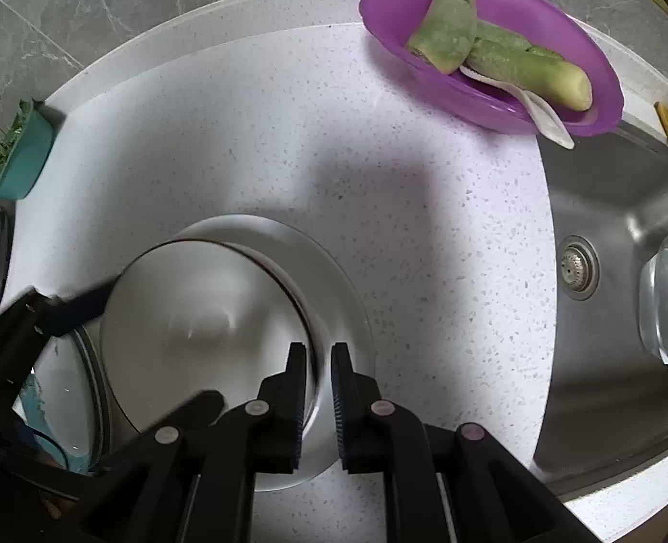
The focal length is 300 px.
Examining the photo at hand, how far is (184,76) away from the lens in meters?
0.264

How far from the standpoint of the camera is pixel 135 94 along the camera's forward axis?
278 millimetres

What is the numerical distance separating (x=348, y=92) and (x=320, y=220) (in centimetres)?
12.3

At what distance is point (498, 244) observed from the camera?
0.186 m

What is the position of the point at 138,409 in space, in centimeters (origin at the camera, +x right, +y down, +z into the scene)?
(-11.3, 8.1, 13.0)

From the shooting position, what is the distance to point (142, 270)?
0.145 m

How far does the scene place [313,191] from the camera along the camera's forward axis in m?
0.211

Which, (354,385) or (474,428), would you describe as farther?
(354,385)

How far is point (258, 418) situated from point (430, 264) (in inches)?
6.02

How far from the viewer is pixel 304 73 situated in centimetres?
23.5

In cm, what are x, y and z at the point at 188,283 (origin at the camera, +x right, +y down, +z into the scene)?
(-8.3, 0.7, 15.3)

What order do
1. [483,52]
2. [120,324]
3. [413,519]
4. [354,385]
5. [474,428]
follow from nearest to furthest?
[413,519] < [474,428] < [354,385] < [120,324] < [483,52]

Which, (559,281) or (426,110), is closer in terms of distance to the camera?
(559,281)

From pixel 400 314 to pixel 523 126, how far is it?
0.157 meters

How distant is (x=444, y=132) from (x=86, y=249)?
1.234 feet

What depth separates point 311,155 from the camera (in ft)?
0.712

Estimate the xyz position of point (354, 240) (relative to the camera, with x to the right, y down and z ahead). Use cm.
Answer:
(1.4, -2.1, 20.1)

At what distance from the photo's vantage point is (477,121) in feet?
0.590

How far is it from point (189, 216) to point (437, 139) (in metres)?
0.211

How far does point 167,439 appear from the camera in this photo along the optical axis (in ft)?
0.195

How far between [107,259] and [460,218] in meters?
0.322

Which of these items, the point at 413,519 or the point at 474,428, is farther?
the point at 474,428

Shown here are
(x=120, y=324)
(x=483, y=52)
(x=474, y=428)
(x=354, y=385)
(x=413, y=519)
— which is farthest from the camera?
(x=483, y=52)
